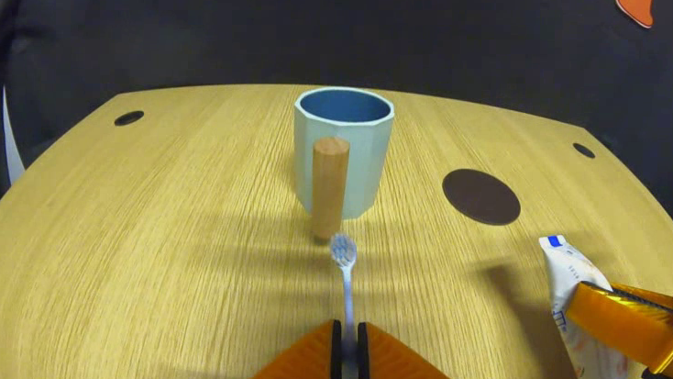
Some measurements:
Input: Say the depth of the surface at (376, 56).
Output: 396 mm
Input: Need to know how much deeper the surface at (157, 326) is than the surface at (296, 345).
Output: 35 mm
Input: I'm checking: the surface at (388, 79) further than 300 mm from the camera?
Output: yes
Input: I'm trying to tell which is farther from the camera, the surface at (312, 362) or the surface at (516, 328).
Output: the surface at (516, 328)
Input: Say the depth of the surface at (167, 64).
Output: 397 mm
